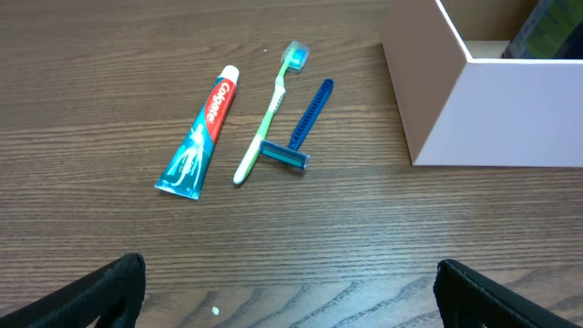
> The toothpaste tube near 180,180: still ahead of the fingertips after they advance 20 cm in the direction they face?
No
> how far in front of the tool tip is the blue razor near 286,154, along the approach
Roughly 14.9 cm
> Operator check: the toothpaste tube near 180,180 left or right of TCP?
Left
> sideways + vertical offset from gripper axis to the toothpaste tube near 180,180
8.8 cm left, then 4.2 cm down
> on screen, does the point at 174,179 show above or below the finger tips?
Above
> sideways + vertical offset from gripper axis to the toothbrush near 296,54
0.4 cm right, then 3.8 cm up
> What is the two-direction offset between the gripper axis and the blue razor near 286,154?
0.5 cm left, then 2.6 cm down
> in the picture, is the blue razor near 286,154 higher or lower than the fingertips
Higher
